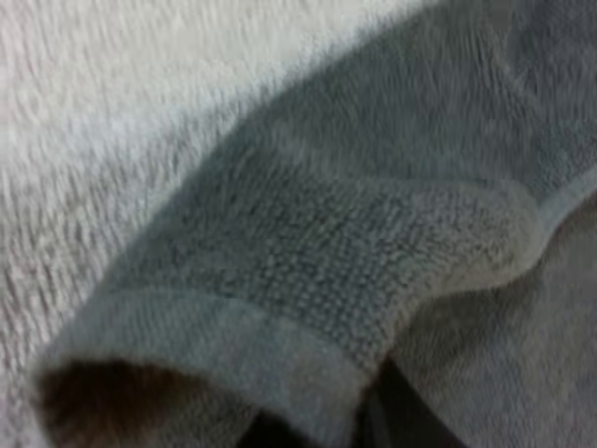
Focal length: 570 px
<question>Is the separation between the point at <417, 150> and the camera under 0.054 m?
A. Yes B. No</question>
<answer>B. No</answer>
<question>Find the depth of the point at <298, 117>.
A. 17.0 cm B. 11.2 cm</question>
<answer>B. 11.2 cm</answer>
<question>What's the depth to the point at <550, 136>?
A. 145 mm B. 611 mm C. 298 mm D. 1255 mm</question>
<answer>A. 145 mm</answer>
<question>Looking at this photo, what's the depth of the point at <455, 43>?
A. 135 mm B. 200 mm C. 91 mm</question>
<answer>A. 135 mm</answer>
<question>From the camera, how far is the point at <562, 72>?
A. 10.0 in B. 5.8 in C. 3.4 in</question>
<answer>B. 5.8 in</answer>
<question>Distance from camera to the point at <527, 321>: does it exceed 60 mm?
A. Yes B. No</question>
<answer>A. Yes</answer>
